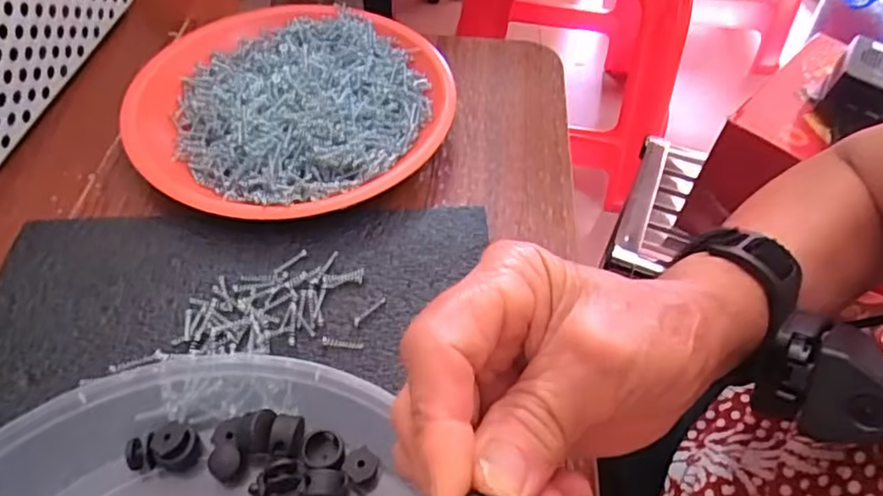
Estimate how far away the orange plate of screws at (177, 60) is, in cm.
37.6
